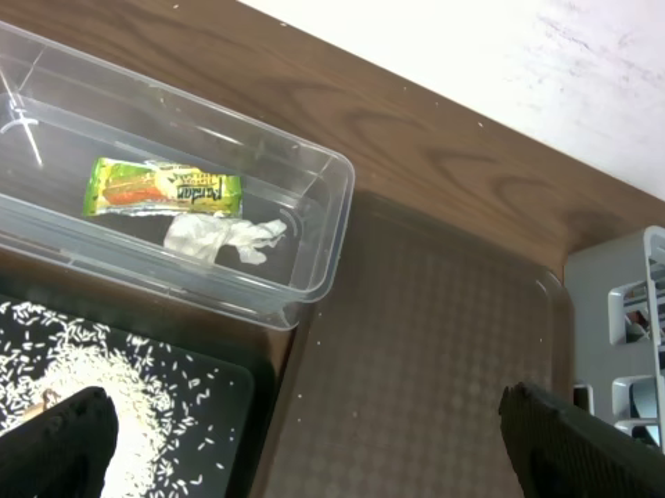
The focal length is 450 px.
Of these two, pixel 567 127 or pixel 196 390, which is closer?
pixel 196 390

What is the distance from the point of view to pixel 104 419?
0.308 feet

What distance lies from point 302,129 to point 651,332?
398 millimetres

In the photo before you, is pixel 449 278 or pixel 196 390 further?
pixel 449 278

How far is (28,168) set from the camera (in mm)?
381

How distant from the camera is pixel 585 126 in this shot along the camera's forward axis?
23.48 inches

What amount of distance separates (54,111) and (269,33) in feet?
0.88

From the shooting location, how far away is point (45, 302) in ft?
1.14

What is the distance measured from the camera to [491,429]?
17.63 inches

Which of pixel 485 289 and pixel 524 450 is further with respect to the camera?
pixel 485 289

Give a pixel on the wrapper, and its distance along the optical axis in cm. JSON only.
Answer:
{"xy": [165, 191], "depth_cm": 40.3}

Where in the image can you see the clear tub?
(316, 151)

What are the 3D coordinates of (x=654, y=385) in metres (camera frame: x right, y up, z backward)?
(0.287, -0.122, -0.417)

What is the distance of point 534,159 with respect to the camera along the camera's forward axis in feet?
2.02

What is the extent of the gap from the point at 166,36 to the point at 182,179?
0.639 feet

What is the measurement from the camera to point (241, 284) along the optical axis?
335mm

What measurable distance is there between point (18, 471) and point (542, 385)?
509 mm

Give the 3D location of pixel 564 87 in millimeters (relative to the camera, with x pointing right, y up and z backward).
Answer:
(277, 194, -554)

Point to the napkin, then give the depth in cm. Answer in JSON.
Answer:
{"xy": [222, 238], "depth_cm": 39.6}

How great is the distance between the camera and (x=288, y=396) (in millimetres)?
388
